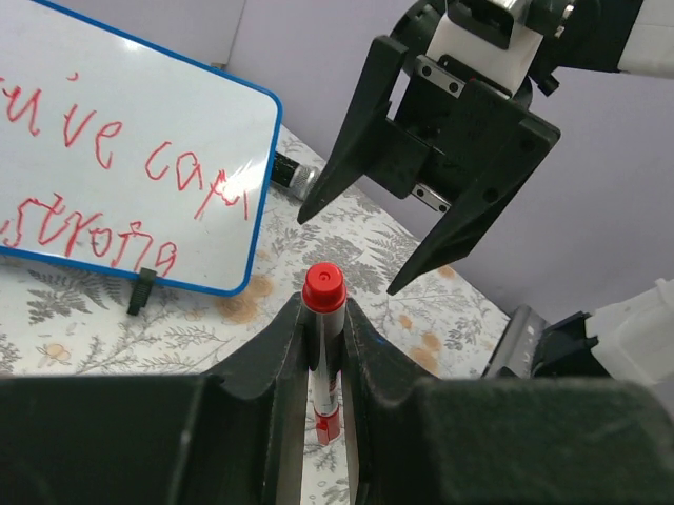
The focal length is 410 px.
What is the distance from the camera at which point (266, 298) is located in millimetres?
426

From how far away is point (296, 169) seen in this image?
571 mm

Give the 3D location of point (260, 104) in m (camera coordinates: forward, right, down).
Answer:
(0.408, -0.067, -0.150)

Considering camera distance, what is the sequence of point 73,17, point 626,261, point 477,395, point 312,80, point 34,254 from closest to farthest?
1. point 477,395
2. point 34,254
3. point 73,17
4. point 626,261
5. point 312,80

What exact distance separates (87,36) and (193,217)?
0.575 ft

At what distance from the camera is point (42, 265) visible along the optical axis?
335 millimetres

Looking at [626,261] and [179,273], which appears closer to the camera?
[179,273]

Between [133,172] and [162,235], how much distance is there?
59mm

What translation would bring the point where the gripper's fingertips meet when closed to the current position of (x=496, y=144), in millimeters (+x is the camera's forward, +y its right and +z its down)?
(91, 100, -84)

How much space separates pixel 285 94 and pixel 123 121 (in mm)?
497

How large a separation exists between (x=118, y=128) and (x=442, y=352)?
414 mm

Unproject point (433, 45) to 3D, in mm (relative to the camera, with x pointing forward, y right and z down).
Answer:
(245, 63, -126)

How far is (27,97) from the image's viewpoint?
32.2 centimetres

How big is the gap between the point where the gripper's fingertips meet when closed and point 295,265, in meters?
0.34

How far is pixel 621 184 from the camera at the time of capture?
0.56 metres

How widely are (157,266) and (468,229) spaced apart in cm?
25.1

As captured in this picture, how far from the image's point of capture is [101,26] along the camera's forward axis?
0.35 m

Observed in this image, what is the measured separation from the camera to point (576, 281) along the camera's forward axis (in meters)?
0.62

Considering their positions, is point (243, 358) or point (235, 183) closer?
point (243, 358)

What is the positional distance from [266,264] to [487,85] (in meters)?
0.30

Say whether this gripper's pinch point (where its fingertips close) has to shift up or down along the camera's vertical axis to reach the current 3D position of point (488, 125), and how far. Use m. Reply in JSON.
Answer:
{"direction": "up", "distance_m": 0.094}

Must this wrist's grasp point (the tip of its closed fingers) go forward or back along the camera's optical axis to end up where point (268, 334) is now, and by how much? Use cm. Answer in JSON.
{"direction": "back", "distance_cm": 4.6}

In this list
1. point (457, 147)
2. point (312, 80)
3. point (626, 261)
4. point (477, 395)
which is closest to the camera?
point (477, 395)

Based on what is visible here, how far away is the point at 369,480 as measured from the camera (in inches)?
2.66

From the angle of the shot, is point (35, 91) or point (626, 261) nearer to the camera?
point (35, 91)

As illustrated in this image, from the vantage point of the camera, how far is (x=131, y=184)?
34.7 cm

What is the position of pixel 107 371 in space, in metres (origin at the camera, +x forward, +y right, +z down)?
(0.298, -0.161, 0.084)
